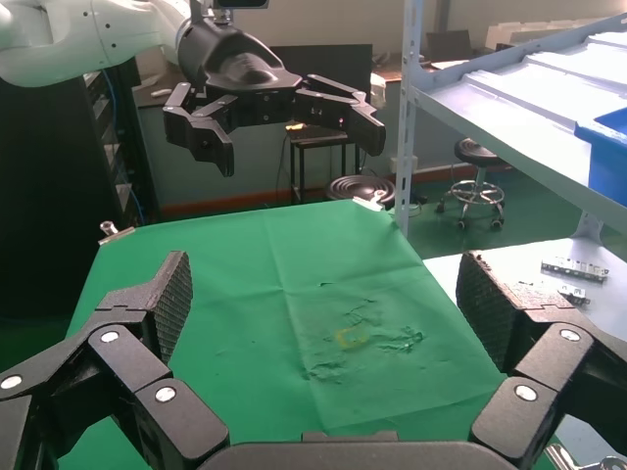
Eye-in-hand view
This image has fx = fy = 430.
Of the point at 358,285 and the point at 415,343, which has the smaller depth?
the point at 415,343
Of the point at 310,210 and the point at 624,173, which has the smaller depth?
the point at 624,173
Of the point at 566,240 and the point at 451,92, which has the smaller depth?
the point at 451,92
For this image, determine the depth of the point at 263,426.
498 millimeters
